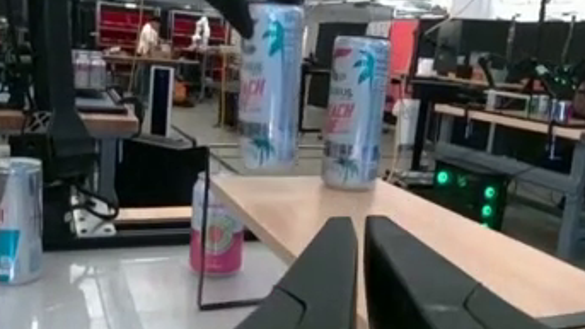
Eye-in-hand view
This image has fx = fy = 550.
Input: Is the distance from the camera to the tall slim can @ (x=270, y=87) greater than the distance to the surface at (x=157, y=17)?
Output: no
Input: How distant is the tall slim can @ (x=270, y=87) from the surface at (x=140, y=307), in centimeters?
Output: 28.0 centimeters
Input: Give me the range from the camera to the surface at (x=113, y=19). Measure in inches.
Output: 171.0 inches
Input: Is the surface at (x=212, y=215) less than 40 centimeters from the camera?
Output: no
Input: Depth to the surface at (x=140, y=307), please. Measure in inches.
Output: 23.3 inches
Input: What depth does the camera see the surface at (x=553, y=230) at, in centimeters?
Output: 376.9 centimeters
